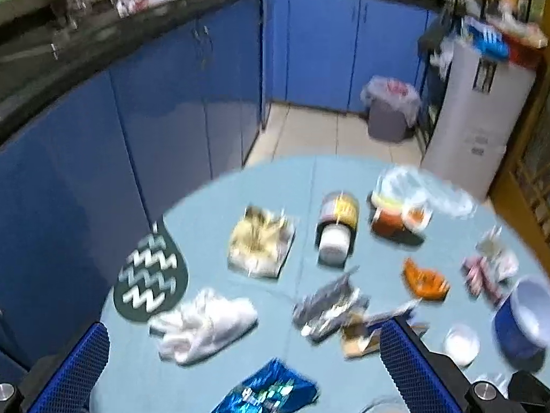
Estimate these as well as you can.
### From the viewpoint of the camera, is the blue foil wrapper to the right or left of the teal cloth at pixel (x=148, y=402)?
right

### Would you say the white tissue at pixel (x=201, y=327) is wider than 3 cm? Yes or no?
Yes

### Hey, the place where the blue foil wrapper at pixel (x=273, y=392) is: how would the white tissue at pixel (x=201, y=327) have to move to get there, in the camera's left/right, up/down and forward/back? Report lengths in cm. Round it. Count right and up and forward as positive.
6, -5, -3

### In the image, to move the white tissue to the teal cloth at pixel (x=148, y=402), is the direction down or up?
down

